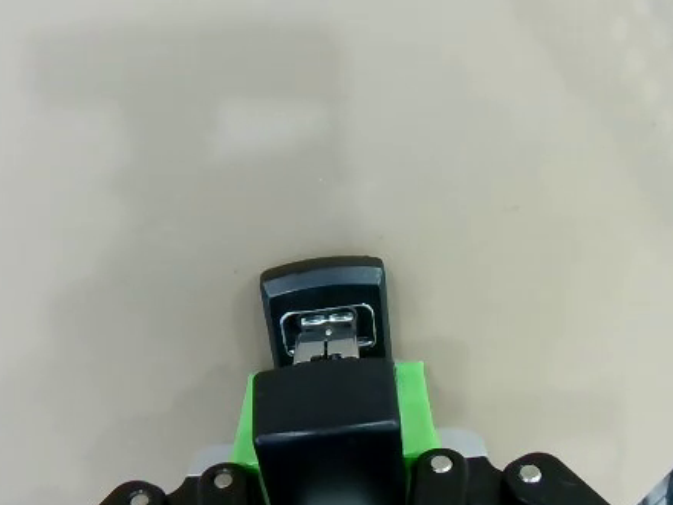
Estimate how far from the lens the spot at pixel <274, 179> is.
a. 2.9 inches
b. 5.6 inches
b. 5.6 inches
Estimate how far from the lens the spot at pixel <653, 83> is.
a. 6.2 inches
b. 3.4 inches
a. 6.2 inches
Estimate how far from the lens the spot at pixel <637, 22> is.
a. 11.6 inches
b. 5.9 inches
b. 5.9 inches
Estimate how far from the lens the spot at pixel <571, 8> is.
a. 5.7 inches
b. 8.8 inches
a. 5.7 inches
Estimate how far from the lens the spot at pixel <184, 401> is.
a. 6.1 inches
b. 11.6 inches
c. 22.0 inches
a. 6.1 inches
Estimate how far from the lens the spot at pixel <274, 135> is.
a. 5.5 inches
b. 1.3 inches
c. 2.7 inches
a. 5.5 inches
